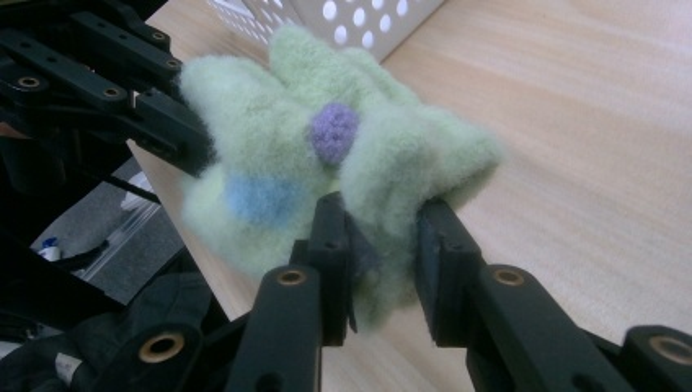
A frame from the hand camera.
breadth of the purple knob: 1.2 centimetres
